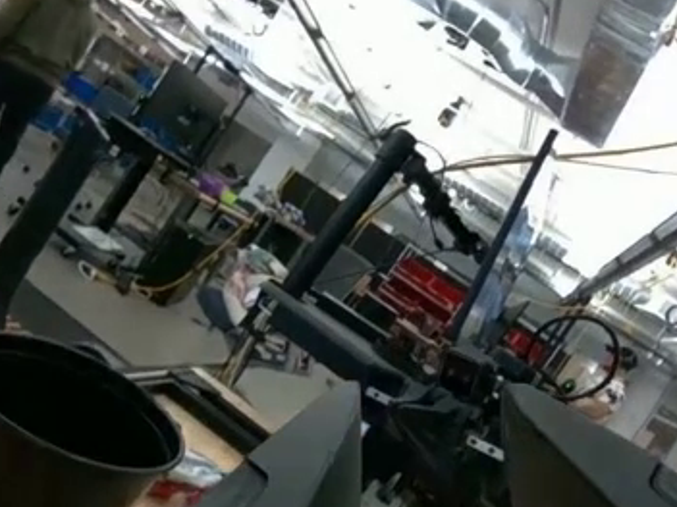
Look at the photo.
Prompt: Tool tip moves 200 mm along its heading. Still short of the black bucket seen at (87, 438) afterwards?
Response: yes

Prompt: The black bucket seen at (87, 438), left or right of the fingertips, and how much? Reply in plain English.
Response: The left/right displacement of the black bucket seen at (87, 438) relative to the tool tip is 22.1 cm to the left.

